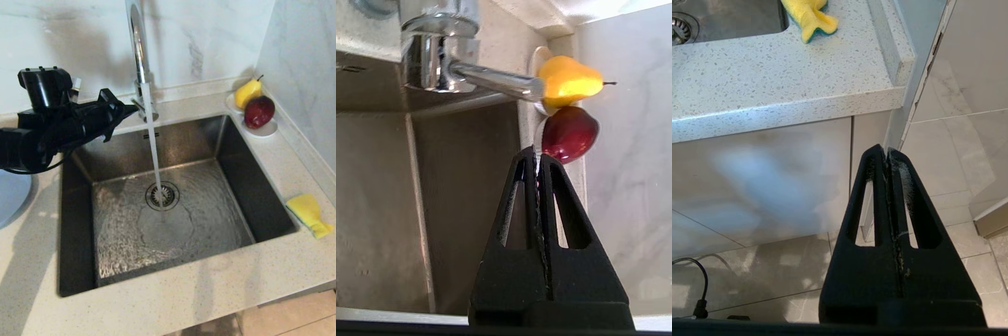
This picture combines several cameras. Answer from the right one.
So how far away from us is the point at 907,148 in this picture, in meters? I'd estimate 0.43 m.
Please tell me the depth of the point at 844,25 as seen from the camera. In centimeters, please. The depth is 37 cm.
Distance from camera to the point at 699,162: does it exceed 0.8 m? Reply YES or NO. NO
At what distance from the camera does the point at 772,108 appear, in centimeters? About 32 cm from the camera.
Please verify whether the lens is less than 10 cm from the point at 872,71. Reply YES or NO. NO
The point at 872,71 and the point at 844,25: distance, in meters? 0.08 m or so.
